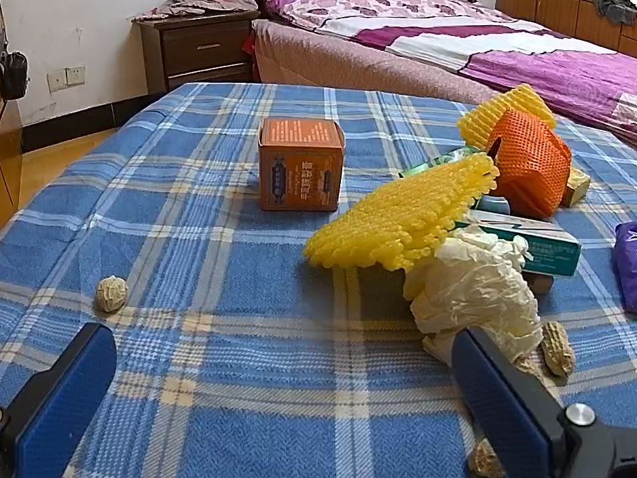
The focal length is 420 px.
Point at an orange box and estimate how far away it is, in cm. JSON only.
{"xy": [300, 154], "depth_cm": 23.7}
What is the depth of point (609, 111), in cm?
67.3
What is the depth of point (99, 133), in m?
1.822
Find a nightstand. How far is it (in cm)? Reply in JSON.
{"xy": [202, 47], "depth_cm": 159.4}
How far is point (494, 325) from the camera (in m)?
0.137
